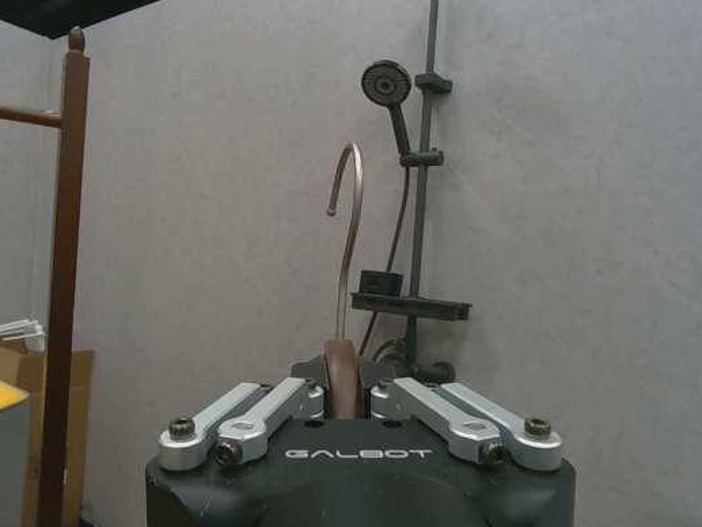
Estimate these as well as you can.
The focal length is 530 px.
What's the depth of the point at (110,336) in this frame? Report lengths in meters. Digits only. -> 2.15
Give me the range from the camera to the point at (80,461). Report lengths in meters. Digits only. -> 2.16
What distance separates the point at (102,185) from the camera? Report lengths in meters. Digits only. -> 2.22
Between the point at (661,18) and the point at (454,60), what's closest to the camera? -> point at (661,18)
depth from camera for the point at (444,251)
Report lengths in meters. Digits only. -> 1.38
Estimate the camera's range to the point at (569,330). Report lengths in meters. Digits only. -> 1.22
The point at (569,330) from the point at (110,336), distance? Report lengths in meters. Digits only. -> 1.75
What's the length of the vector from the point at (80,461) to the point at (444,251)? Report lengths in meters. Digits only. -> 1.80
